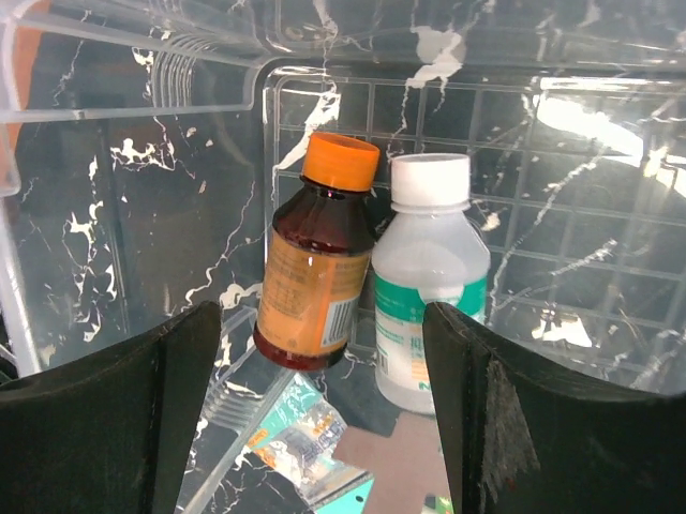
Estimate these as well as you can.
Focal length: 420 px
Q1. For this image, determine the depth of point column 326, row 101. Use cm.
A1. about 18.7cm

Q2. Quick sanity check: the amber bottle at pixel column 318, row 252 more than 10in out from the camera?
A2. no

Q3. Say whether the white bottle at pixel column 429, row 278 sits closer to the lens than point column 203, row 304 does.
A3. no

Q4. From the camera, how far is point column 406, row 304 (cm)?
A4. about 15.7cm

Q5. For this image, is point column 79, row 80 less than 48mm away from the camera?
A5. no

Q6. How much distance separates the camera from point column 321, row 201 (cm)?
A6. about 16.6cm

